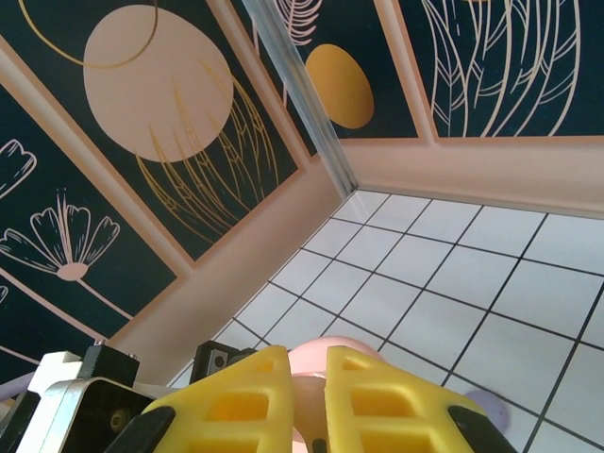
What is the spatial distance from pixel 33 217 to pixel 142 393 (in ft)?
1.76

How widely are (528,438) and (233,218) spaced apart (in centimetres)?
59.1

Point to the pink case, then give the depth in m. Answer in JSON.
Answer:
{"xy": [310, 358], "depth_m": 0.133}

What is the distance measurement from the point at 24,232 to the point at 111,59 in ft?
0.98

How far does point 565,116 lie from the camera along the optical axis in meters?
0.49

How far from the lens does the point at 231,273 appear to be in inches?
30.63

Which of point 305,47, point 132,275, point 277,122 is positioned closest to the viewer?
point 132,275

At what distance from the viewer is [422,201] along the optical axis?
0.73 m

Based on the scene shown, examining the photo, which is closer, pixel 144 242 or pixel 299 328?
pixel 299 328

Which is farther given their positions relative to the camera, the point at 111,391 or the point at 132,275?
the point at 132,275

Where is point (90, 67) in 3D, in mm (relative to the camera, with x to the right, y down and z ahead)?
(-329, -253, 573)

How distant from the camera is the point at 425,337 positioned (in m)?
0.50

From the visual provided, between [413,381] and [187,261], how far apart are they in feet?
2.28

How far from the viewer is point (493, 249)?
560 mm

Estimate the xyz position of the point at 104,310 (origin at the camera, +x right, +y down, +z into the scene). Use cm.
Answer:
(-34.3, 13.8, 64.3)

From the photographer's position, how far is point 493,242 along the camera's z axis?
1.874 feet

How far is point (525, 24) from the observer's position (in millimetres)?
451

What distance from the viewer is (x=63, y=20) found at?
544mm
